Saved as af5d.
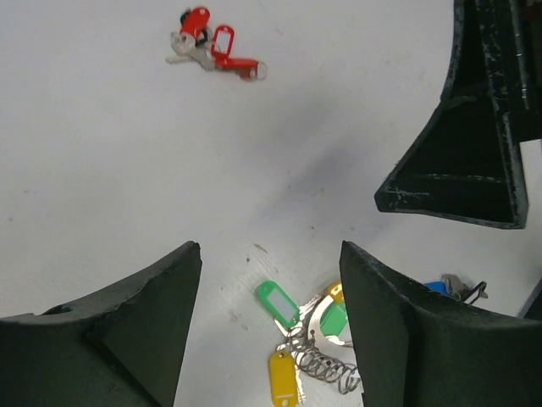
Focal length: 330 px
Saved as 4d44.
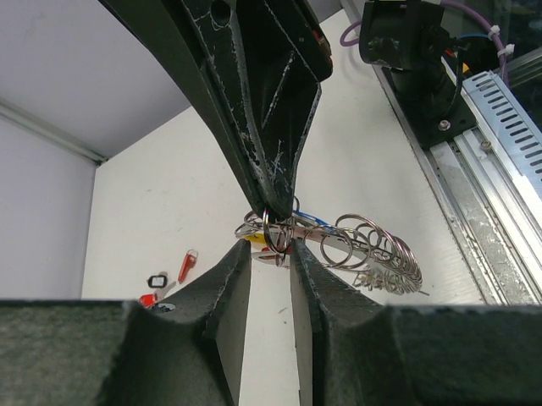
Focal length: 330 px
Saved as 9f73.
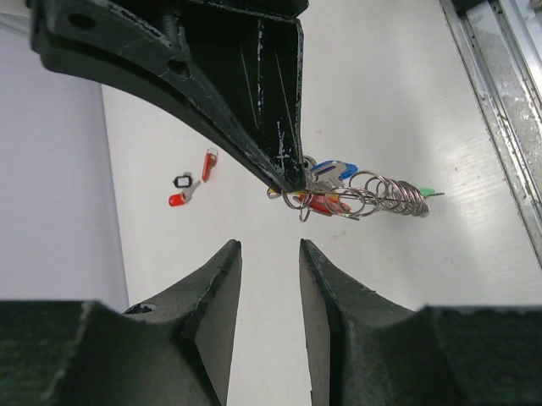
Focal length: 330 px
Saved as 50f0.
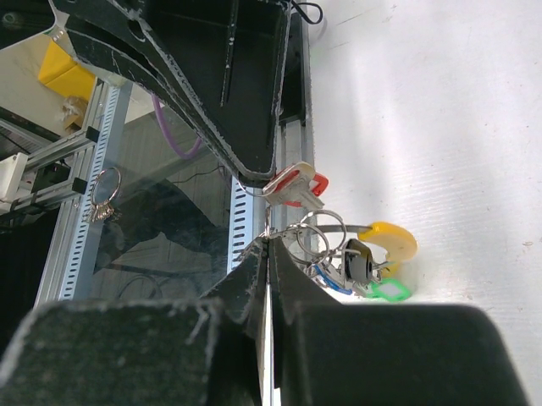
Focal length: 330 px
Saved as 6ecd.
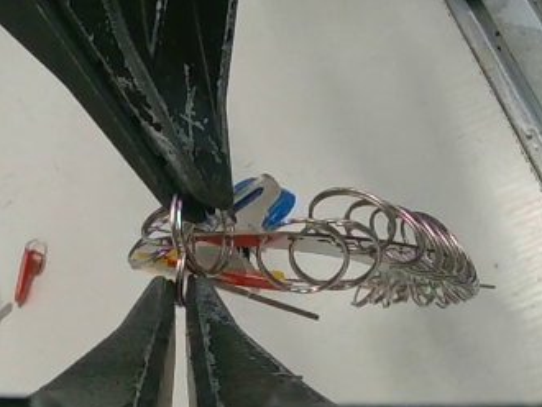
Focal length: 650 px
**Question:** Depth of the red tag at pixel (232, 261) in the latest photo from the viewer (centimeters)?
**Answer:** approximately 16.5 centimeters

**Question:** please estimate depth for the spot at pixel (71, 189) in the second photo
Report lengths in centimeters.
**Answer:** approximately 81.1 centimeters

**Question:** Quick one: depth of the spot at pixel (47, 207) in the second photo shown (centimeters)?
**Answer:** approximately 74.1 centimeters

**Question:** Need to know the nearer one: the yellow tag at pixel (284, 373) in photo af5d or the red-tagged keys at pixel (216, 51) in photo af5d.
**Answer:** the yellow tag

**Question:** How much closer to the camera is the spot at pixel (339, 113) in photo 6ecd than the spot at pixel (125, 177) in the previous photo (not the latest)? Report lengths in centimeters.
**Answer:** 15.7 centimeters

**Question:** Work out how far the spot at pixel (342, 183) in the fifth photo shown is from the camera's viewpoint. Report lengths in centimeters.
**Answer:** approximately 44.6 centimeters

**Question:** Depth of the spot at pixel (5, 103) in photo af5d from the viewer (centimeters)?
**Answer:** approximately 31.7 centimeters

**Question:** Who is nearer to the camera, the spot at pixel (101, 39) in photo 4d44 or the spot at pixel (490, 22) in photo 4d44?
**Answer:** the spot at pixel (490, 22) in photo 4d44

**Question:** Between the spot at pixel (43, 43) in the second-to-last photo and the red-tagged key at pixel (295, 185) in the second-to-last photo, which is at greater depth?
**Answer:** the spot at pixel (43, 43) in the second-to-last photo

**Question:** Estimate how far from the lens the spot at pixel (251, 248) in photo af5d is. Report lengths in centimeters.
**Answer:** approximately 31.8 centimeters

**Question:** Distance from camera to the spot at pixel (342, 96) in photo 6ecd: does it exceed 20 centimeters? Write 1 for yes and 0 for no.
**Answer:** 1

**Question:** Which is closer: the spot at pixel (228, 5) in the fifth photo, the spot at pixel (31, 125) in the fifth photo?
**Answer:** the spot at pixel (228, 5) in the fifth photo

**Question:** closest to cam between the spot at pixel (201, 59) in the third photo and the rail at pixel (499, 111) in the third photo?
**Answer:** the spot at pixel (201, 59) in the third photo

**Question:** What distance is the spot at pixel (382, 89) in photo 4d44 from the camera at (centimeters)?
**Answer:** approximately 49.8 centimeters

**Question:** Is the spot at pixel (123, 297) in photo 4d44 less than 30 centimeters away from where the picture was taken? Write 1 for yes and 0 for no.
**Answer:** 0

